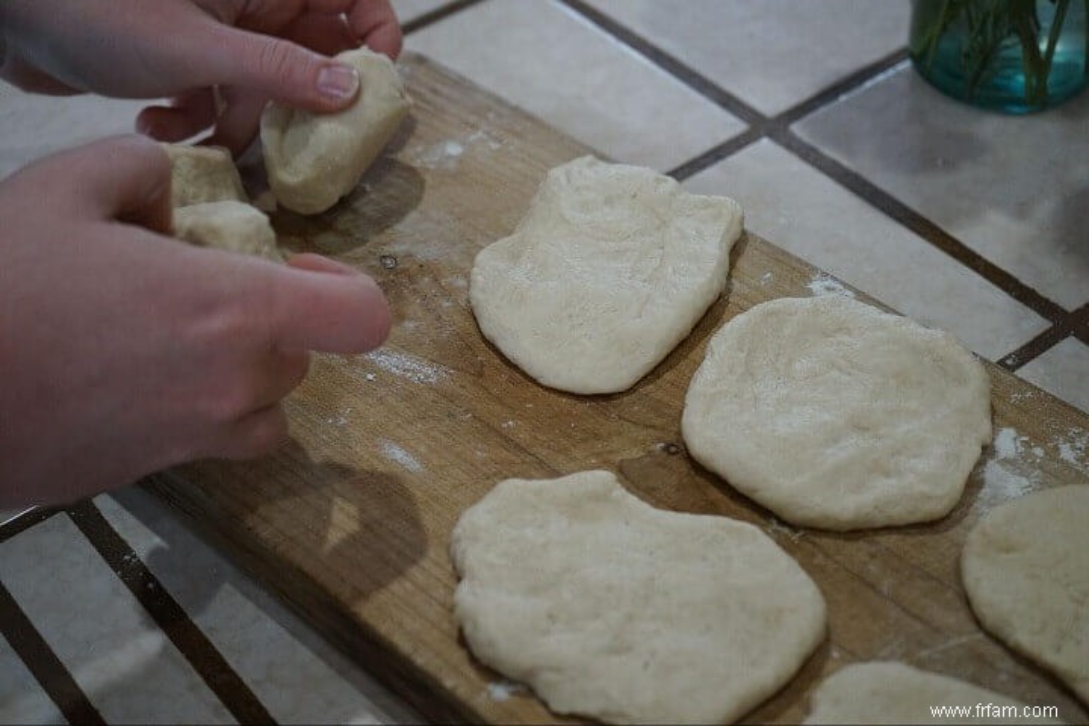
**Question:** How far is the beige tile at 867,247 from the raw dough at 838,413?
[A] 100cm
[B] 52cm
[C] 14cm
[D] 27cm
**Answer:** C

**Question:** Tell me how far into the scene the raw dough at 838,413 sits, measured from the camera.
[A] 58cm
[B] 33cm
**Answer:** A

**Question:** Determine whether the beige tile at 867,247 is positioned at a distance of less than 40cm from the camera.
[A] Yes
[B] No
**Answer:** B

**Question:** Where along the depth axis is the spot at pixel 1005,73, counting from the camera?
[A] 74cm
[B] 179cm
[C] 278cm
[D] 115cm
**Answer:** A

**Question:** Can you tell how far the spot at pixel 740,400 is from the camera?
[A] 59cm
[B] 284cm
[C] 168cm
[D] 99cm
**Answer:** A

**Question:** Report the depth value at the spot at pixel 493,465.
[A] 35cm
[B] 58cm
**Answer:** B

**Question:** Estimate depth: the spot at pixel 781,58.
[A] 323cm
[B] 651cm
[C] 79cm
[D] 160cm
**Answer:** C

